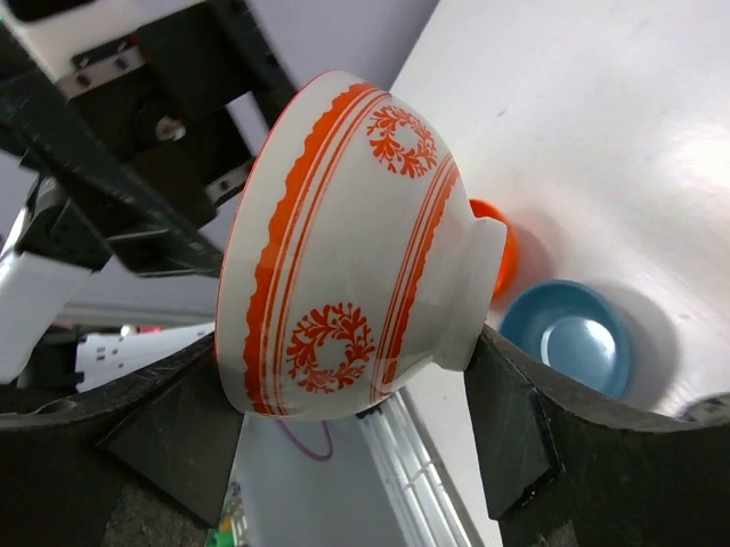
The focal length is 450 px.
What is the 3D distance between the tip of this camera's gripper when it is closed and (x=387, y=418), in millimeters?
454

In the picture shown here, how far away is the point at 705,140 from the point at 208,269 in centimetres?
36.1

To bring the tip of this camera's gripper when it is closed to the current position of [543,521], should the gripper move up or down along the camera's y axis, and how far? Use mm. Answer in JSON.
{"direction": "down", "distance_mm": 25}

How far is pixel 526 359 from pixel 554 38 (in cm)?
45.5

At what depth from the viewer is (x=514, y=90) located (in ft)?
1.583

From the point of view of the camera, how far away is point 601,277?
37.9cm

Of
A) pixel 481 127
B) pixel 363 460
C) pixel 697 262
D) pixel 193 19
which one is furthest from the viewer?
pixel 363 460

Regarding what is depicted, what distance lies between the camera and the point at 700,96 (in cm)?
33.8

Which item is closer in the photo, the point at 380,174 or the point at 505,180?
the point at 380,174

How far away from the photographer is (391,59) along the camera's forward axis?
686mm

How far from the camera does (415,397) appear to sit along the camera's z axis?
539mm

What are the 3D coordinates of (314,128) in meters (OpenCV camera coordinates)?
(-0.013, -0.032, 0.099)

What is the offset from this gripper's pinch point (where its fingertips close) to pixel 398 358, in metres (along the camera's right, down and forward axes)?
(0.012, 0.004, -0.035)

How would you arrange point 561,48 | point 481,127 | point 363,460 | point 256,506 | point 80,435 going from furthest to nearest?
point 256,506 > point 363,460 > point 481,127 > point 561,48 > point 80,435

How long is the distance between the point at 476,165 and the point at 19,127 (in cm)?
42.6

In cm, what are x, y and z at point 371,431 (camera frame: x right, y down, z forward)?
(-0.4, 21.2, 59.1)

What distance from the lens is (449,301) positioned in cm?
11.9

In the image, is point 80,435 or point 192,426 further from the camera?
point 192,426

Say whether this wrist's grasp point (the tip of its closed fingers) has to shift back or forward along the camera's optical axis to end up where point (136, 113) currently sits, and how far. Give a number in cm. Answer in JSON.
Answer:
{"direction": "forward", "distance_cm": 7.0}

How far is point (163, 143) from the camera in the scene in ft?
0.759

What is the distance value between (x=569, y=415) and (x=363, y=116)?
7.7 cm

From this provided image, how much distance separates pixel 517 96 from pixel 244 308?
465 mm

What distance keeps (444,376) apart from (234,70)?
0.384 meters

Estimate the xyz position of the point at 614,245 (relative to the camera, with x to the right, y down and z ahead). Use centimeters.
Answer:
(20.2, -2.2, 37.4)

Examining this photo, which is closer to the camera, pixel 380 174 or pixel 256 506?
pixel 380 174

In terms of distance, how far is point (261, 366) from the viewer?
4.05 inches

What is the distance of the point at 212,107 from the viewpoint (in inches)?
9.44
